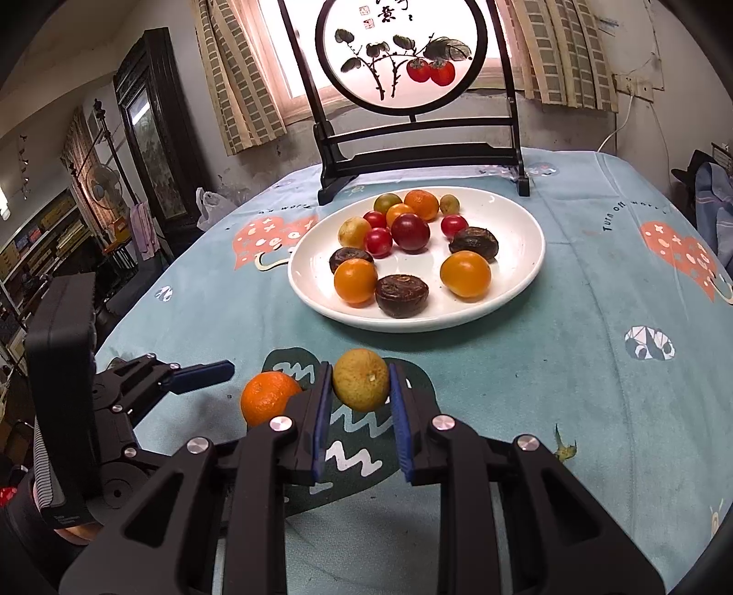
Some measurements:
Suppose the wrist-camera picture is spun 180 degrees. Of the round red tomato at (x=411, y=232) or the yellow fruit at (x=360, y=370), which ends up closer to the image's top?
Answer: The yellow fruit
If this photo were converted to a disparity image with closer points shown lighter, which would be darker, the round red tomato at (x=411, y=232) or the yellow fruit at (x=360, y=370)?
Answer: The round red tomato
